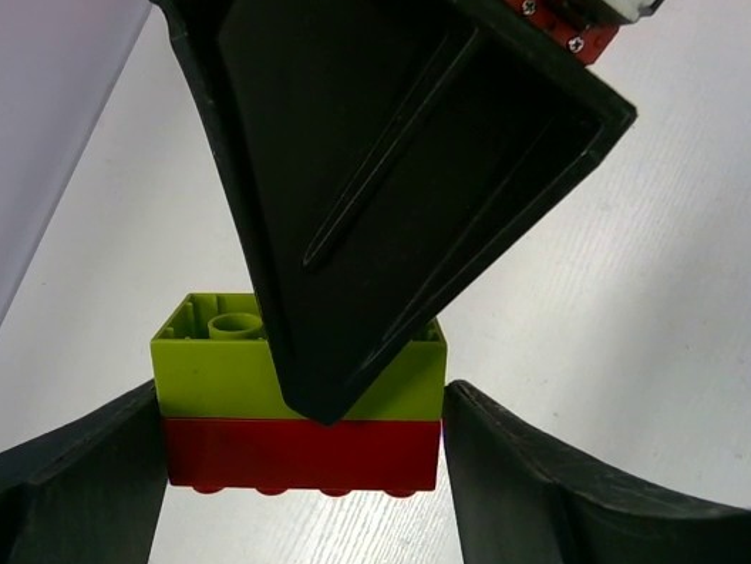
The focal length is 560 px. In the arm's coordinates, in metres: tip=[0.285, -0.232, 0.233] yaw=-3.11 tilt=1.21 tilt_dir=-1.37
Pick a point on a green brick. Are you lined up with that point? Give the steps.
Green brick: pixel (214, 372)
Where the gripper would land if it went straight down: (306, 391)
Offset right in the picture ≈ -0.006 m
Offset up in the picture ≈ -0.001 m
Picture right, in the arm's axes = (cos(yaw), sin(yaw)) = (cos(-3.11), sin(-3.11)) = (-1.000, -0.032)
Picture up, in the arm's axes = (-sin(yaw), cos(yaw)) = (0.032, -1.000)
Move = offset right × picture right + offset up × picture up = -0.006 × (-1.000, -0.032) + (-0.001) × (0.032, -1.000) = (0.006, 0.001) m
New position = tip + move = (0.285, -0.232) + (0.006, 0.001) = (0.291, -0.231) m
Distance to move = √(0.006² + 0.001²) = 0.006 m
Lined up (within 0.02 m)? 0.006 < 0.02, so yes
